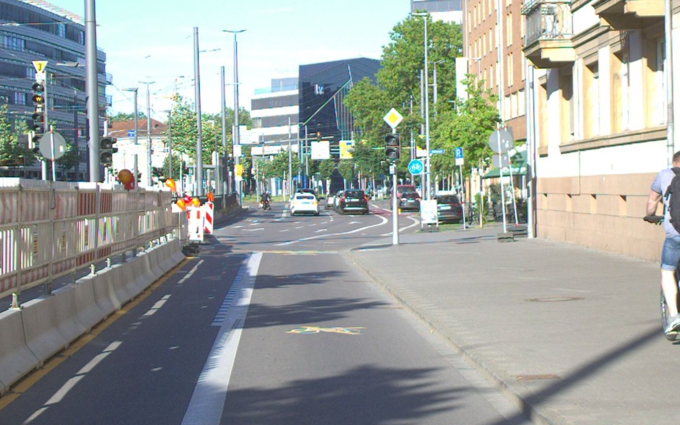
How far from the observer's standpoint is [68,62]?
143 feet

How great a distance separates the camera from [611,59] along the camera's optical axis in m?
39.4

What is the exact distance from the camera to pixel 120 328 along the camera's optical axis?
2031cm

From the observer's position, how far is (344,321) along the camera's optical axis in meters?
22.2

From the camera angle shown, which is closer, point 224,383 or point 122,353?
point 224,383

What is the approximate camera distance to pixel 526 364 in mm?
15695

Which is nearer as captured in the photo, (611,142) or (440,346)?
(440,346)

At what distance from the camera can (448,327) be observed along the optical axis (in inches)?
802

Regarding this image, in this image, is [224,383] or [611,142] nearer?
[224,383]

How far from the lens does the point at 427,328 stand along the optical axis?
21.1 m

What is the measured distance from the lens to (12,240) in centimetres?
1473

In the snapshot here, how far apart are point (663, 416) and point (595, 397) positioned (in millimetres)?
1235

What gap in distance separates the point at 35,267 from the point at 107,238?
603 centimetres

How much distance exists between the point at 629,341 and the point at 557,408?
15.8 feet

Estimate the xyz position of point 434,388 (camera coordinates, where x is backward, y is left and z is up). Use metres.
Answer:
(-14.69, -0.75, -1.39)

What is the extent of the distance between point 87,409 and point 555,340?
6.24 m

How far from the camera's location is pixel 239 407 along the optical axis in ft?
43.1

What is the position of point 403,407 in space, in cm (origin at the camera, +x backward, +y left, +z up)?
(-1322, -45, -139)

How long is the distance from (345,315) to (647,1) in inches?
420

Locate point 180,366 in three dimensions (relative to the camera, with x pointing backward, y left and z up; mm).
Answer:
(-16118, 1397, -1344)

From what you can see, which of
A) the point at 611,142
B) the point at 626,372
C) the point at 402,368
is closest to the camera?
the point at 626,372

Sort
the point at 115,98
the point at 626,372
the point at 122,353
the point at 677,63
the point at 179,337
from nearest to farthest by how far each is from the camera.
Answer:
1. the point at 626,372
2. the point at 122,353
3. the point at 179,337
4. the point at 677,63
5. the point at 115,98

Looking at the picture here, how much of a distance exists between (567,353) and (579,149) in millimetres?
28147
